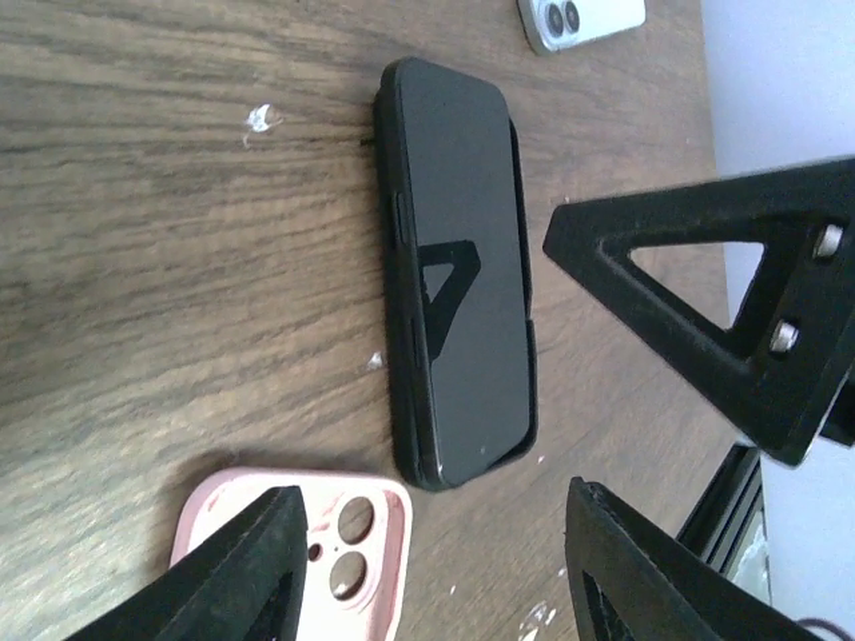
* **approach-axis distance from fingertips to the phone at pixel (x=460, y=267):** 11.1 centimeters
